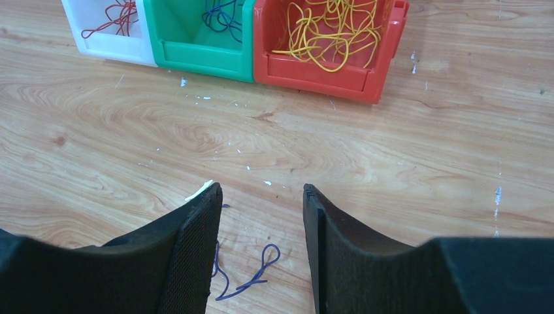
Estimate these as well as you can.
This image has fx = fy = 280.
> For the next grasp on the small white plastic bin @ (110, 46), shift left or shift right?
Left
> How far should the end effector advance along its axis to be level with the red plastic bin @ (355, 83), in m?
Approximately 0.124 m
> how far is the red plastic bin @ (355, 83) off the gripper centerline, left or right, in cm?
Right 7.6 cm
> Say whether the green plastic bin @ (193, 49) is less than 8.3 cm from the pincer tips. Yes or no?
No
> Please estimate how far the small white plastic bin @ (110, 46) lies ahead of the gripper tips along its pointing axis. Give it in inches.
Approximately 8.8 in
